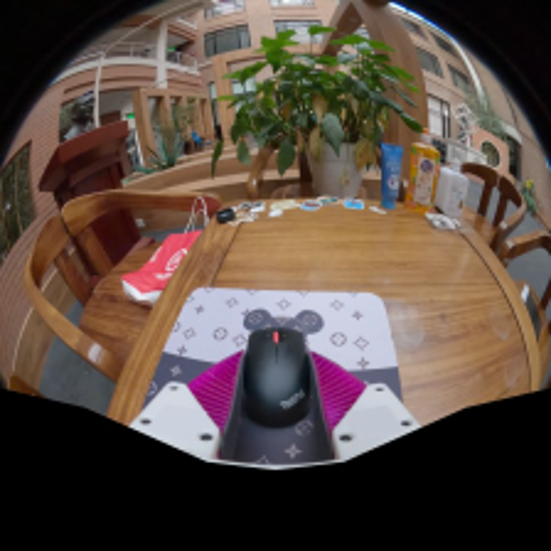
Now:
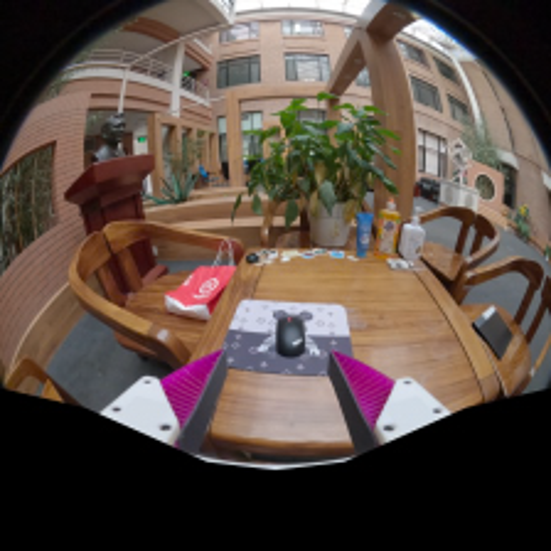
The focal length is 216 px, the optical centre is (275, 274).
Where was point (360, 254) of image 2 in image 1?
[387, 205]
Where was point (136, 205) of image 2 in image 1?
[112, 178]
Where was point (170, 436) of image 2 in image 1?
on the gripper
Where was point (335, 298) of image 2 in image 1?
[362, 280]
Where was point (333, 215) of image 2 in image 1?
[341, 157]
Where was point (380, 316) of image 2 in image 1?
[440, 313]
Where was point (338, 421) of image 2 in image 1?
hidden
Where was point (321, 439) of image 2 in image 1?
out of view
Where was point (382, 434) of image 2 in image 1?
on the gripper
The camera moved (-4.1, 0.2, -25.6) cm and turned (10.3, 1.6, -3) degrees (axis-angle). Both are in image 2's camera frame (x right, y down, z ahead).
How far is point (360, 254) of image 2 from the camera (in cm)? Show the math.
Same point in image 1: (387, 205)
Lens distortion: too large to triangulate
Estimated depth: about 73.8 cm
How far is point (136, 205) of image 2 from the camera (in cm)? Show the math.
Same point in image 1: (112, 178)
Lens distortion: too large to triangulate
Estimated depth: about 136.5 cm
